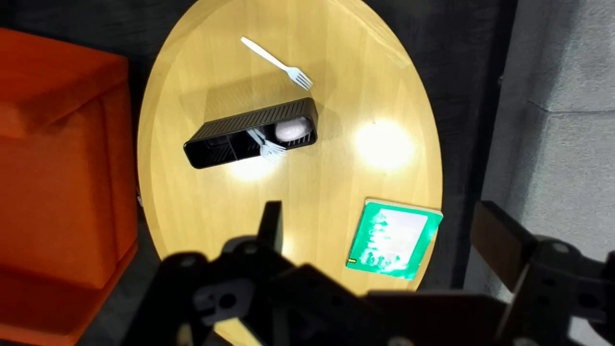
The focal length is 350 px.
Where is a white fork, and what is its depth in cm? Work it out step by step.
Position in the image: (298, 76)
Edge pixels: (248, 39), (311, 86)
Size in the image = sqrt((311 - 248)^2 + (86 - 39)^2) = 79 px
Physical size: about 15.2 cm
Distance = focal length * physical size / size in the image = 350 * 15.2 / 79 = 67.3 cm
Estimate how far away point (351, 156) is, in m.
0.830
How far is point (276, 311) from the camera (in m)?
0.097
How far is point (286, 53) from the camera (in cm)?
69.8
